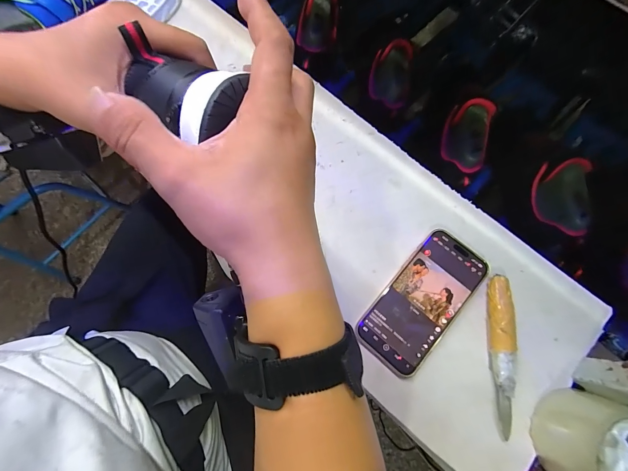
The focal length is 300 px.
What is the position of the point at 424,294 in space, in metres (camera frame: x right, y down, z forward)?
(0.126, 0.067, 0.341)

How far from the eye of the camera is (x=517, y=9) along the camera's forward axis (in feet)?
2.11

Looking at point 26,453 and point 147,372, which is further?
point 147,372

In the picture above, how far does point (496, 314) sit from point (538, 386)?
0.09 metres

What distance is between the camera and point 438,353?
0.33m

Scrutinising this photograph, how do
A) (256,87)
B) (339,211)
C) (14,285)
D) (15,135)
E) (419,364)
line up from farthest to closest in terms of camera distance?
(14,285), (339,211), (419,364), (15,135), (256,87)

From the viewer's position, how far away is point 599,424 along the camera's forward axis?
0.910 ft

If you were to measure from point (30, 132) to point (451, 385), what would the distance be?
17.84 inches

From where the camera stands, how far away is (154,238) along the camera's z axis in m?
0.57

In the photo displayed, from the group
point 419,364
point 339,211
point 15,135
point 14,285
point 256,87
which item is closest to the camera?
point 256,87

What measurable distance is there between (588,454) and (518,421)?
55 millimetres

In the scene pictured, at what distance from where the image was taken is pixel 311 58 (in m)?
0.46

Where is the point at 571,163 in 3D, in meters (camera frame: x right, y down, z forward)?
(0.321, -0.089, 0.371)

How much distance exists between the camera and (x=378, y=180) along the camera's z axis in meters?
0.40

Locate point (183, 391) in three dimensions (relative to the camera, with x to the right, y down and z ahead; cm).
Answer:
(-13.6, 16.3, 31.1)

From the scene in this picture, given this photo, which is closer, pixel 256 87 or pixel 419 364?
pixel 256 87

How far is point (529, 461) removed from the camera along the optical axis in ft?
1.00

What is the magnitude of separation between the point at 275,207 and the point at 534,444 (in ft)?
1.25

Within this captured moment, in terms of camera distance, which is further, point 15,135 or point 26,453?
point 15,135

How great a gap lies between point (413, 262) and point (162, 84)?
11.72 inches

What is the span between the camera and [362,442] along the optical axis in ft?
0.53

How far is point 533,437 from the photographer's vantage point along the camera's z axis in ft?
1.03

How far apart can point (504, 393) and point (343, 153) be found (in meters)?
0.34
